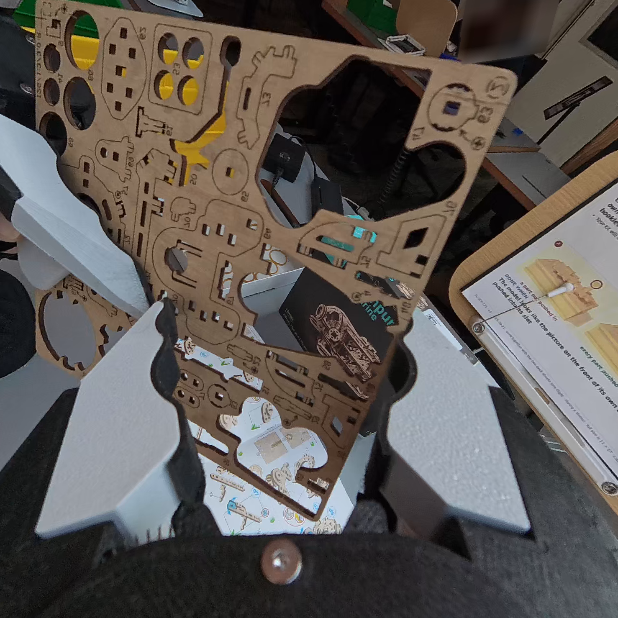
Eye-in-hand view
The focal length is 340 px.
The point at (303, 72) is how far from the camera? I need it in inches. Approximately 4.0 inches.
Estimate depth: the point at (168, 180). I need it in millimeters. Approximately 129 millimeters.
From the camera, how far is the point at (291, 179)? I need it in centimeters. Approximately 66.9 centimeters.
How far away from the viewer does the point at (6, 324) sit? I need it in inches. Approximately 11.5 inches.
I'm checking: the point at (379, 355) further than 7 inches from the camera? Yes.
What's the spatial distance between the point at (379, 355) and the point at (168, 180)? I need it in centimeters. Approximately 27.1 centimeters.
